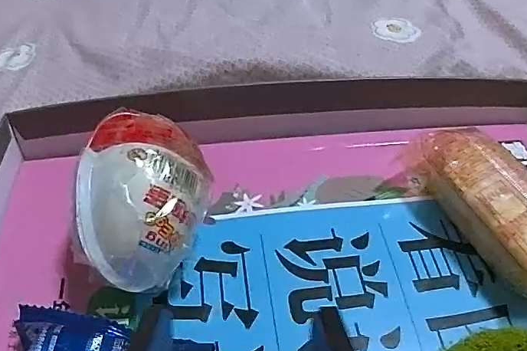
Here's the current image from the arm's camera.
**Question:** From which side of the photo should a sideways-moving cover start so that the toy egg seen at 142,208 stays visible longer than the cracker pack, left or right?
**Answer:** right

**Question:** Swinging the camera right or left: which one points it more away from the cracker pack?
**Answer:** left

